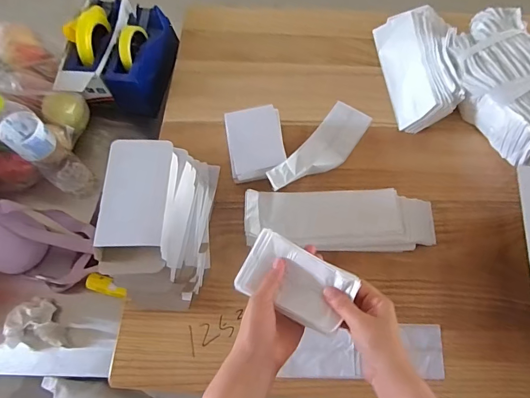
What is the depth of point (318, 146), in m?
0.649
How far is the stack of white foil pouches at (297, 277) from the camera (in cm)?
46.0
